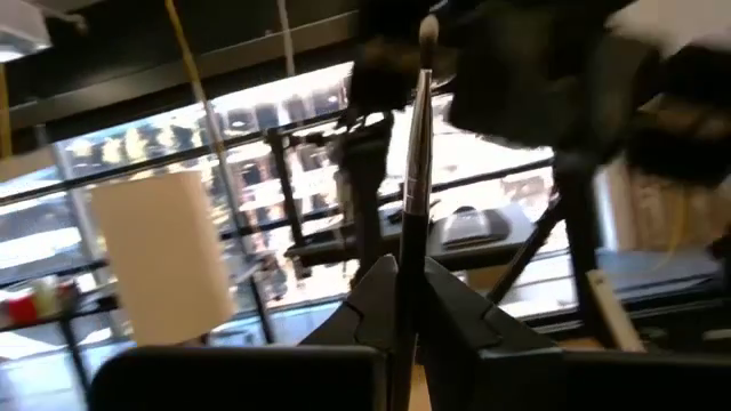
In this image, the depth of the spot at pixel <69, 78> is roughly 3.32 m.
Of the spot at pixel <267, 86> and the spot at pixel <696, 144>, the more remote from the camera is the spot at pixel <267, 86>.
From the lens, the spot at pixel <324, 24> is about 3.16 m away.
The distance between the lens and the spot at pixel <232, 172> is 3.46 m.
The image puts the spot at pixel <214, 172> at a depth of 3.47 m.
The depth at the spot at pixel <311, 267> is 1.20 m.
